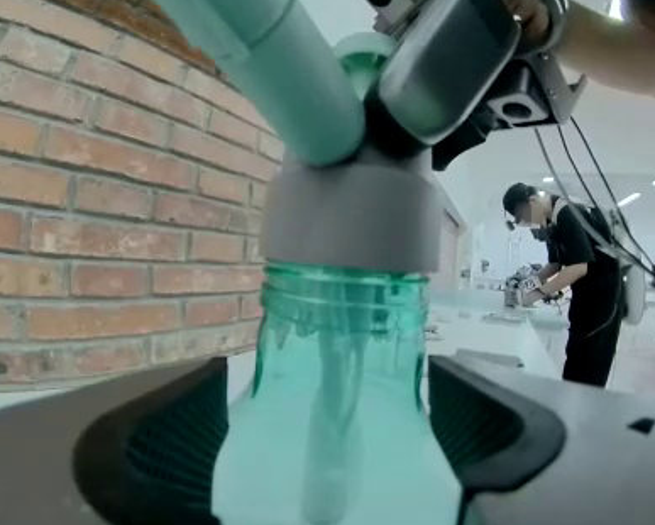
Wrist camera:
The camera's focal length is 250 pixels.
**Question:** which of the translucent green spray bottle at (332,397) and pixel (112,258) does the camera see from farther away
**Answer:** pixel (112,258)

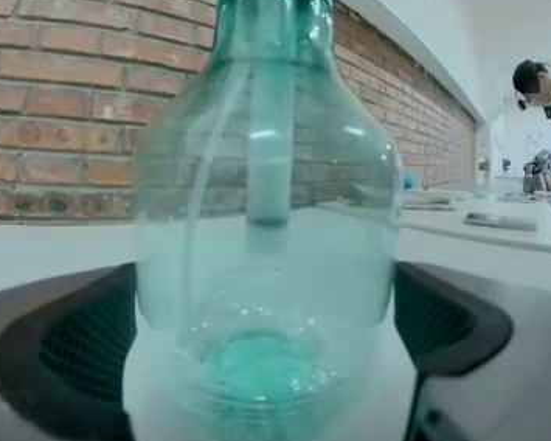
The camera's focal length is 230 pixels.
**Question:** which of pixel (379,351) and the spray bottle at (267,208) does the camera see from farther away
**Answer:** pixel (379,351)

